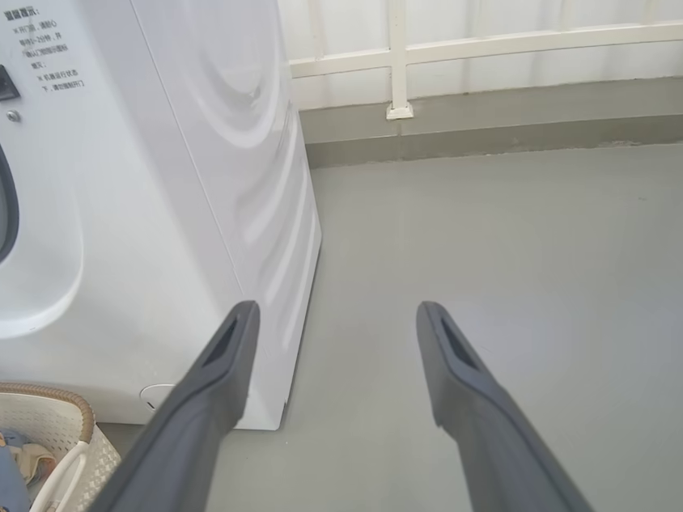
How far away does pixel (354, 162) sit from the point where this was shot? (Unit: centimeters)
102.8

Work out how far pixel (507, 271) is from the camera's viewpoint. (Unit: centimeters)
68.6

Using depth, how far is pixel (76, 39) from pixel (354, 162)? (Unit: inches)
33.4

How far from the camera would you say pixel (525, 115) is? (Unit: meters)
0.966

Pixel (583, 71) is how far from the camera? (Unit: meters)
1.050

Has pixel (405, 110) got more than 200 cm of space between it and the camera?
no

